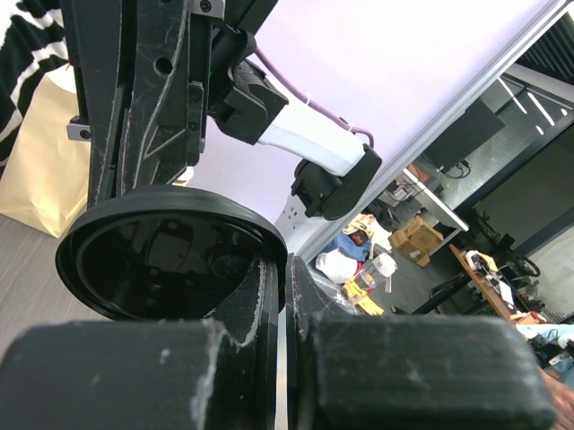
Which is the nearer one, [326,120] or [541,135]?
[326,120]

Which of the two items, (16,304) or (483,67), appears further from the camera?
(483,67)

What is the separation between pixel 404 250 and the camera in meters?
4.409

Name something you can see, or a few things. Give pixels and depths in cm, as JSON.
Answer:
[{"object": "lid", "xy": [170, 255], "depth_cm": 16.3}]

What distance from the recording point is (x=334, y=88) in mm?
806

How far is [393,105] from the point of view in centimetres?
85.0

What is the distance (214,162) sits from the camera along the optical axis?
0.873 m

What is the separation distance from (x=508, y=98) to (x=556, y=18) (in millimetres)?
5651

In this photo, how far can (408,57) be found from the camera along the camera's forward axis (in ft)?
2.574

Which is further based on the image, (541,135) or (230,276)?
(541,135)

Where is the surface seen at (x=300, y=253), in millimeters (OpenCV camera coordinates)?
(37, 104, 1020)

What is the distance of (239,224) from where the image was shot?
0.135 metres

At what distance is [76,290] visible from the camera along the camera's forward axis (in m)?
0.149

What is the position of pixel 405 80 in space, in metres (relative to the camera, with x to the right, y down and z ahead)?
(0.275, -0.319, 0.816)

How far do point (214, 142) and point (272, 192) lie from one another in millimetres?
206

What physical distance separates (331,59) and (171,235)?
0.721 meters

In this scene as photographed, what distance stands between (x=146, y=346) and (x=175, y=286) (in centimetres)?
14.9

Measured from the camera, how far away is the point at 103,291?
158 mm
